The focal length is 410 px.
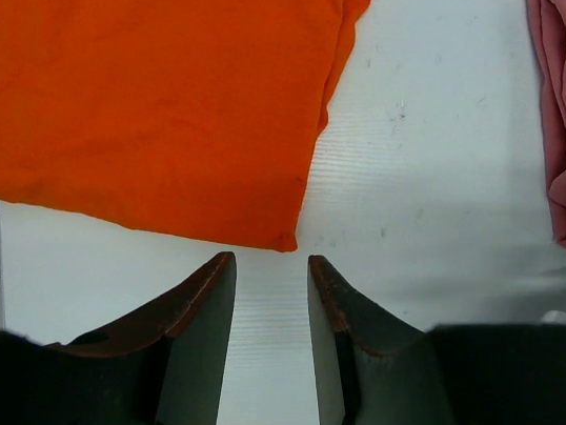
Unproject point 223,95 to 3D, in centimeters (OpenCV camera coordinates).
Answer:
(-3.9, -7.8, 27.3)

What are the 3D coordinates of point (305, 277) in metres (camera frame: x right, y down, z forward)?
(0.017, 0.048, 0.303)

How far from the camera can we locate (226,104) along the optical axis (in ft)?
0.90

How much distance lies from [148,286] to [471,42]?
295 millimetres

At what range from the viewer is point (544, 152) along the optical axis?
0.30 metres

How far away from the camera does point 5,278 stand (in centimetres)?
29.8

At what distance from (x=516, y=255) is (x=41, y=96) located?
1.156 ft

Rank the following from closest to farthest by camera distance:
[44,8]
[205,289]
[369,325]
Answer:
1. [369,325]
2. [205,289]
3. [44,8]

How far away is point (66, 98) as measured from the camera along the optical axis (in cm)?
26.8

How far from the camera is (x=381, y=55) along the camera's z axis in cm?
29.5

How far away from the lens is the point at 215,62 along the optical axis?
0.889ft

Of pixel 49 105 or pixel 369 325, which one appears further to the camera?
pixel 49 105

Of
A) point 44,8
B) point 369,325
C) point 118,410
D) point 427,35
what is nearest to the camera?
point 118,410

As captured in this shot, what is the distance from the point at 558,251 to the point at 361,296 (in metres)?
0.28

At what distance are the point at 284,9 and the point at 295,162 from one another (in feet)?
0.32

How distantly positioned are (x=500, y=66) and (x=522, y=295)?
17.2cm

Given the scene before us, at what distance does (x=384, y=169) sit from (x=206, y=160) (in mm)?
127

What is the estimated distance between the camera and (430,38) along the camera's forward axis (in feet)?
0.97

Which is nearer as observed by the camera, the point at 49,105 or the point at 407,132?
the point at 49,105

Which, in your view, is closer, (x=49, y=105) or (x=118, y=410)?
(x=118, y=410)

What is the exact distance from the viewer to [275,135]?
0.27 m

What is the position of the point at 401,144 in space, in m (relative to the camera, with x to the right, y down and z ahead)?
(0.086, -0.049, 0.299)

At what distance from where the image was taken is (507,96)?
300 millimetres
